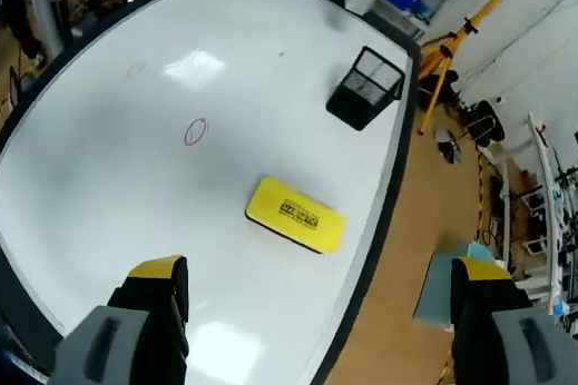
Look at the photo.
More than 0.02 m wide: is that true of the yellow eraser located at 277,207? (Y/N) Y
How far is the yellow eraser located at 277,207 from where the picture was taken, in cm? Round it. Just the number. 24
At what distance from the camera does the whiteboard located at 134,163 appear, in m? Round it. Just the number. 0.22
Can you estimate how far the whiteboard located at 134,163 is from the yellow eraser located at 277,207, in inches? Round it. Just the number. 7
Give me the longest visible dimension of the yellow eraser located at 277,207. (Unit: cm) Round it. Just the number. 11
